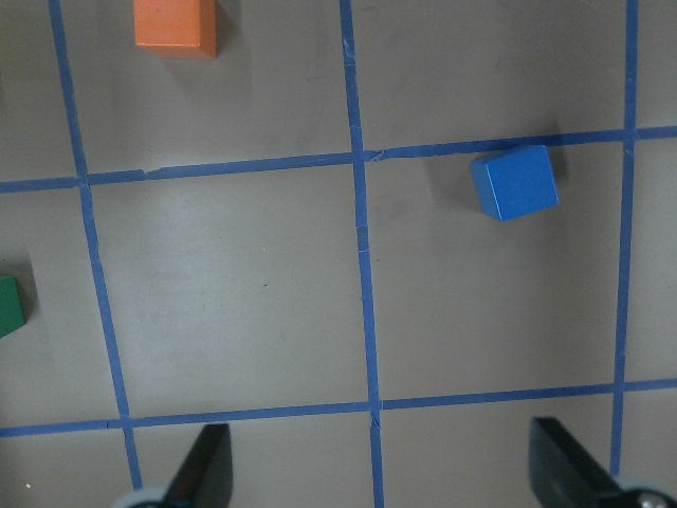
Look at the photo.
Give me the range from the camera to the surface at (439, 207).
About 17 inches.
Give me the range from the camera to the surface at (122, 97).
About 16 inches.
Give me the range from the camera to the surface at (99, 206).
About 17 inches.
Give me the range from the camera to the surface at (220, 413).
About 19 inches.
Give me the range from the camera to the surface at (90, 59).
About 16 inches.
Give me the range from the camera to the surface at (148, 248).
About 18 inches.
